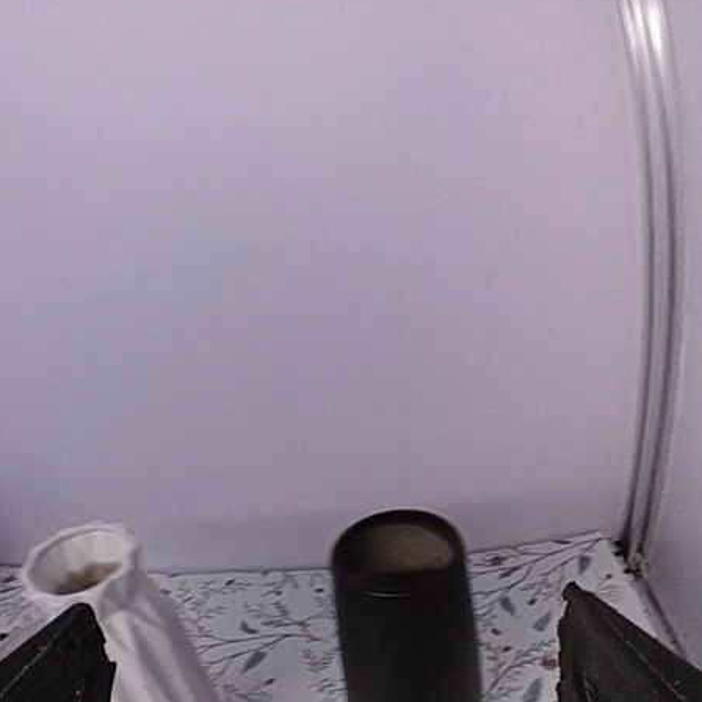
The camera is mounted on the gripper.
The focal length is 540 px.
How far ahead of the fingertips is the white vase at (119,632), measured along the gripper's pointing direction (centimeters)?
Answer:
9.4 centimeters
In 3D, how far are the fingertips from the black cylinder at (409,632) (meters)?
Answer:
0.175 meters
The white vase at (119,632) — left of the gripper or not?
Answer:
yep
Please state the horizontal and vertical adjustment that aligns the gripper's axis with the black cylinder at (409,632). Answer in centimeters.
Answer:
4.2 centimeters to the right, 13.8 centimeters down
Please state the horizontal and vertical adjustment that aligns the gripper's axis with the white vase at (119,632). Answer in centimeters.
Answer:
10.6 centimeters to the left, 13.9 centimeters down
